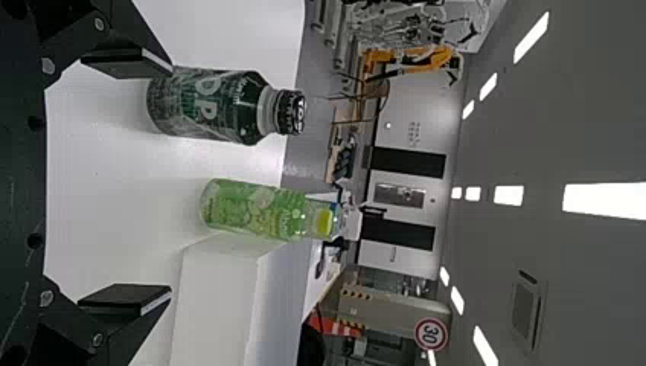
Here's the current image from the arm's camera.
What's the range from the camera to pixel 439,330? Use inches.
181.2 in
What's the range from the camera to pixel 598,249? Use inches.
108.2 in
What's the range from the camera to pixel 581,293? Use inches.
113.0 in
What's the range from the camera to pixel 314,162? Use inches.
167.9 in
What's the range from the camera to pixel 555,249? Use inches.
133.4 in
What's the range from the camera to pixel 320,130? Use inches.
168.7 in
